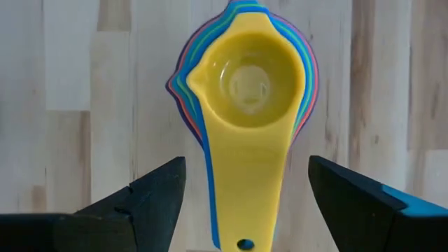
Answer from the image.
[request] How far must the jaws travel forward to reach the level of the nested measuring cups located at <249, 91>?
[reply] 2.8 cm
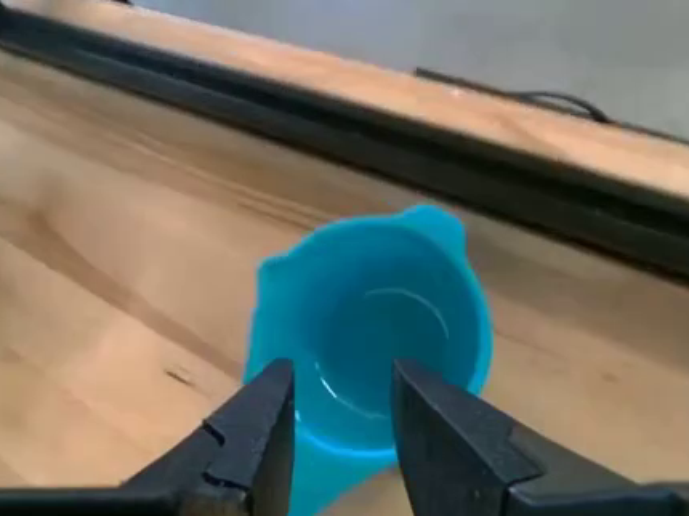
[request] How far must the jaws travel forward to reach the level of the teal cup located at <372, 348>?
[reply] 6.2 cm
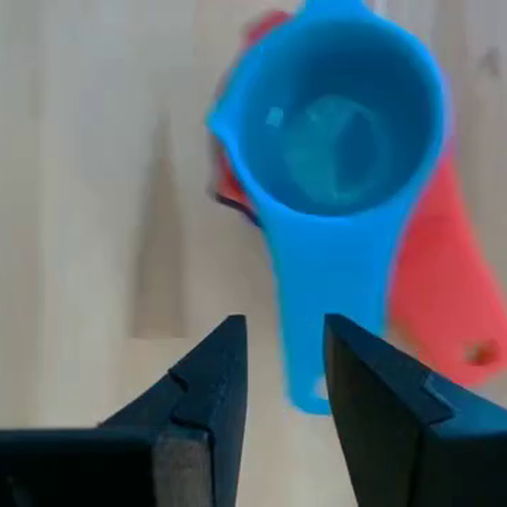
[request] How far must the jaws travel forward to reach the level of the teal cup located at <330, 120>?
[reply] 8.9 cm
